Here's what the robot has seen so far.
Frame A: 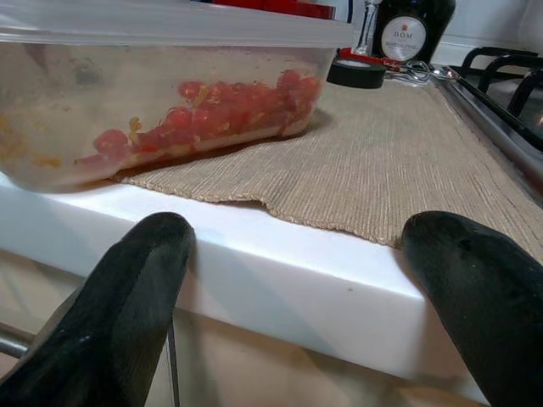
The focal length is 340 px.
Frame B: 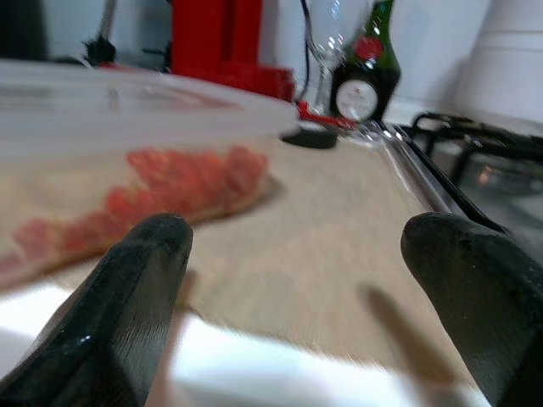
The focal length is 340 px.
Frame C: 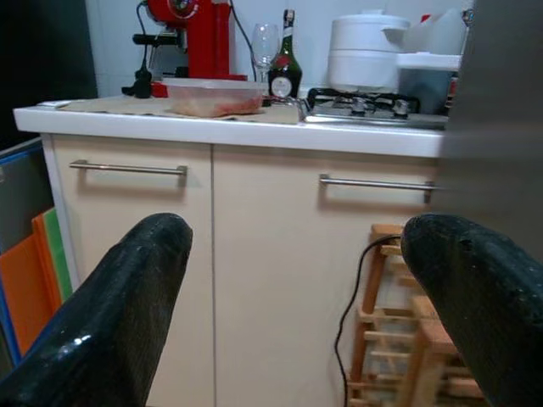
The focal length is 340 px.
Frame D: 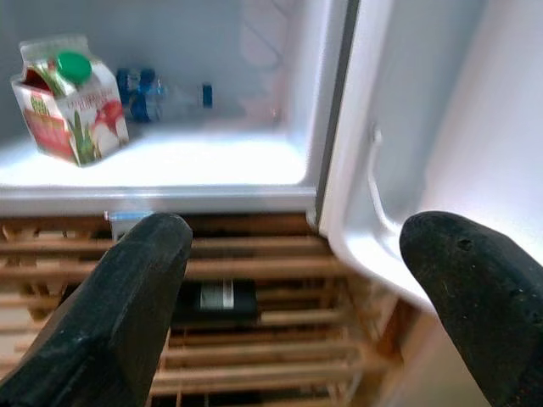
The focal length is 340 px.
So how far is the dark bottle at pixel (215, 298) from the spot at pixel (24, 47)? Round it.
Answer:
13 inches
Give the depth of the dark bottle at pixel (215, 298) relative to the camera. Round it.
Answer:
18 inches
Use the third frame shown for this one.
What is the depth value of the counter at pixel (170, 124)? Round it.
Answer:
23 inches
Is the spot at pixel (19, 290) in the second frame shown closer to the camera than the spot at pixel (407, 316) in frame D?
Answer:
Yes
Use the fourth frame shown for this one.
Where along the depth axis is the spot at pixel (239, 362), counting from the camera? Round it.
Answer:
17 inches
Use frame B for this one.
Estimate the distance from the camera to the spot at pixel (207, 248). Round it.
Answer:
6 inches
